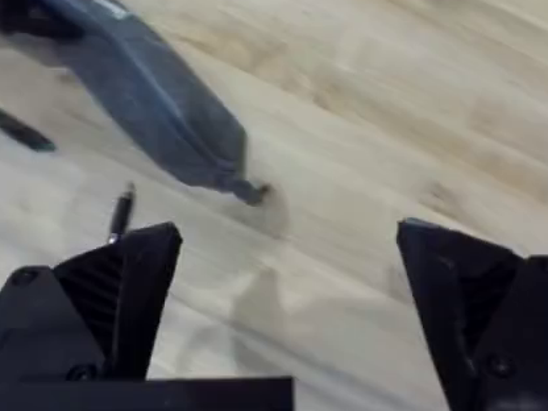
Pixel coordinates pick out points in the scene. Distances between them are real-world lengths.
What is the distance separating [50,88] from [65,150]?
0.210 ft

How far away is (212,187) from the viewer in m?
0.449

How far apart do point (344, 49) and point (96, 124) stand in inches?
9.96

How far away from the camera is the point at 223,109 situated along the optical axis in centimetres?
43.4

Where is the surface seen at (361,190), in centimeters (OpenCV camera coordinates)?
(8.4, -1.4, 45.7)

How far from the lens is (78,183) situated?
454mm

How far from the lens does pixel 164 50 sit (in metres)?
0.413

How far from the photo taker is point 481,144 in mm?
466

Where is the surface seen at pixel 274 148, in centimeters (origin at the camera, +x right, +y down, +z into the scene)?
(0.1, -5.5, 46.2)

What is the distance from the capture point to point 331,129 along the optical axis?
466mm

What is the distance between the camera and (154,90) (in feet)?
1.222

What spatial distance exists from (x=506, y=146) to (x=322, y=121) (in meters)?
0.183

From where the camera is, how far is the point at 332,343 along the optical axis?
0.434 metres

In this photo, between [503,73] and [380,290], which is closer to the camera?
[380,290]

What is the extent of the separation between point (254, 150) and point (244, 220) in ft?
0.224

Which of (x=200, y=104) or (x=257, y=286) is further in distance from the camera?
(x=257, y=286)

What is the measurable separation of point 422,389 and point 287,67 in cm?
32.6

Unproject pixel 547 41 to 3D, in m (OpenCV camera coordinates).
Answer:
(0.281, -0.169, 0.486)

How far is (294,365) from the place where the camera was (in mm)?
430

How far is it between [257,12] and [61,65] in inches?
7.84

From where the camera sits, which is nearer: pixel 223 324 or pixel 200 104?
pixel 200 104
